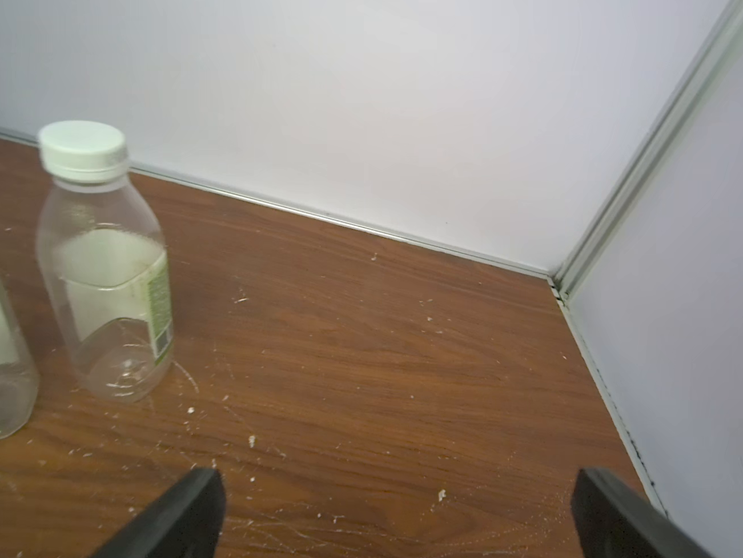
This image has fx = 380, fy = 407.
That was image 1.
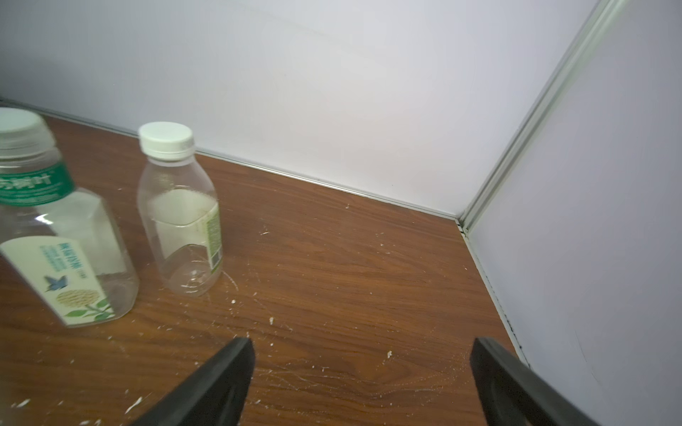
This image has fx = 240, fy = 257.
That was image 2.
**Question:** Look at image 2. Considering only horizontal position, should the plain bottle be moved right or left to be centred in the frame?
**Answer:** Right.

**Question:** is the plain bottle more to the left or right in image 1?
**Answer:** Left.

